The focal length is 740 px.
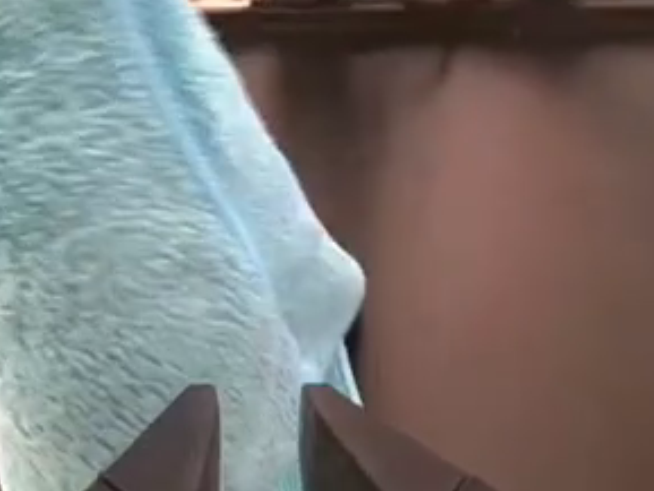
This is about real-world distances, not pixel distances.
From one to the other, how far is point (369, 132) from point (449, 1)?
12.6 centimetres

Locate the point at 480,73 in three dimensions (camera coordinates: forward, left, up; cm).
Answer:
(46.4, -8.7, 10.1)

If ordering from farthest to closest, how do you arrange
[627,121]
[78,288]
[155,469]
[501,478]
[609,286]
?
1. [627,121]
2. [609,286]
3. [501,478]
4. [78,288]
5. [155,469]

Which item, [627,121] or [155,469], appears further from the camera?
[627,121]

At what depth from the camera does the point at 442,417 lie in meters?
0.289

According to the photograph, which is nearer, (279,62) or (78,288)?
(78,288)

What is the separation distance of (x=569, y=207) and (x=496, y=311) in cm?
7.8

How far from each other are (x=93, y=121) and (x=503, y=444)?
0.196 m

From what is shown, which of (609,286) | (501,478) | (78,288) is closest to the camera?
(78,288)

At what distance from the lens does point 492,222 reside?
0.369 m

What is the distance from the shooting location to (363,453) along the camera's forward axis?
8.1cm

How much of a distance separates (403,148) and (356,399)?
17.6 cm

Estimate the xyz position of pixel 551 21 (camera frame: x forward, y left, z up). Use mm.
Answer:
(488, -133, 136)

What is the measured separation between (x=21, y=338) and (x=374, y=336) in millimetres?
184

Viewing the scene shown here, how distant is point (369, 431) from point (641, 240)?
0.298 meters

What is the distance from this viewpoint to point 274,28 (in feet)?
1.684

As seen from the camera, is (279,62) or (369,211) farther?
(279,62)

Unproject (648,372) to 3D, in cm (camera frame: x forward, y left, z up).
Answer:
(30.2, -12.0, -4.9)

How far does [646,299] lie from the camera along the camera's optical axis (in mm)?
330

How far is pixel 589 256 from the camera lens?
0.349 metres

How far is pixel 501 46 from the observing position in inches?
19.07

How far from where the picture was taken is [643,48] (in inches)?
18.54

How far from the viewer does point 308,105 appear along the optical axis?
453 mm
